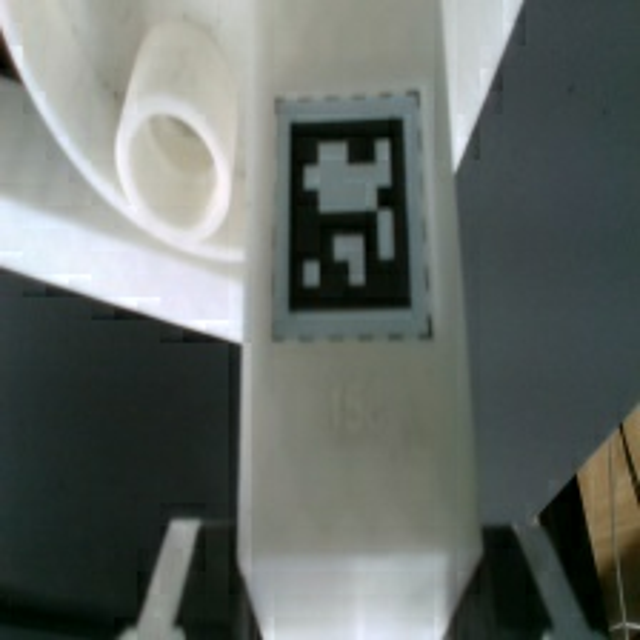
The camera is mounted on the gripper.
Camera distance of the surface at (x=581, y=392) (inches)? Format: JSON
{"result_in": 9.3}
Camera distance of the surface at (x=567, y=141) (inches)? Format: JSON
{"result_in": 6.5}
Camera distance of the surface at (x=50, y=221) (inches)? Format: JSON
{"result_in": 5.8}
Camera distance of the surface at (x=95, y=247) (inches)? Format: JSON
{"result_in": 6.0}
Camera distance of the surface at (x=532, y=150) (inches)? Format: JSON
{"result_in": 6.5}
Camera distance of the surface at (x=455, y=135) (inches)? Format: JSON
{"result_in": 5.0}
